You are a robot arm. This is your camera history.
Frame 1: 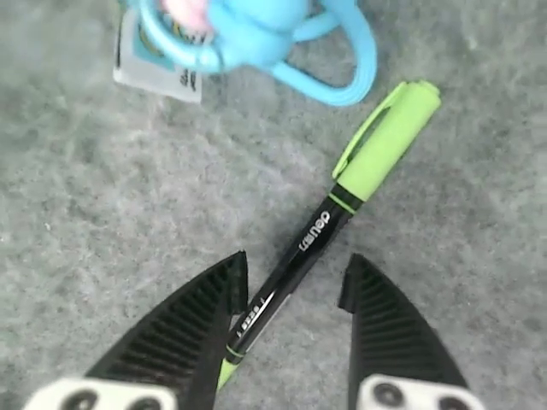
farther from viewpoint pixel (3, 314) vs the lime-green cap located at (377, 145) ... pixel (3, 314)
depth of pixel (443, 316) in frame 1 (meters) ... 0.147
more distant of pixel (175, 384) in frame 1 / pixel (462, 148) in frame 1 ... pixel (462, 148) in frame 1
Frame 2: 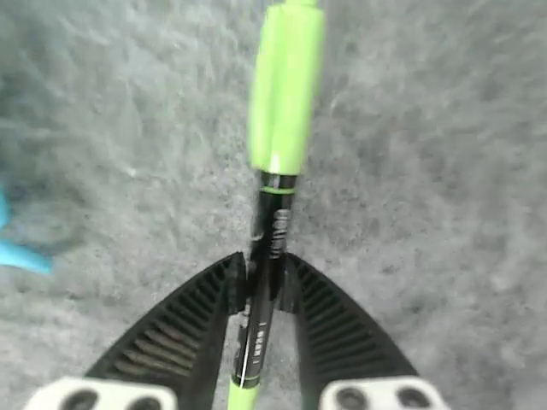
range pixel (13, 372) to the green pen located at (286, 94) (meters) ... 0.155
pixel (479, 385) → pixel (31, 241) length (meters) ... 0.183
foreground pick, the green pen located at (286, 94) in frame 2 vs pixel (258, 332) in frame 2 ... green pen located at (286, 94) in frame 2
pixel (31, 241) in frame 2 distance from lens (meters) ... 0.139
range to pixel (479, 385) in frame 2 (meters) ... 0.158
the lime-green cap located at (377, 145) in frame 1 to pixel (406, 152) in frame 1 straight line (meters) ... 0.017
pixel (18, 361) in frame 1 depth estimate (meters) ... 0.147
